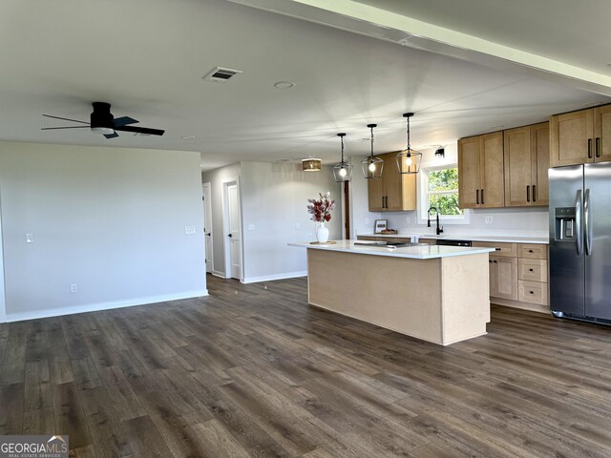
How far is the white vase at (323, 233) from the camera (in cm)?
581.6
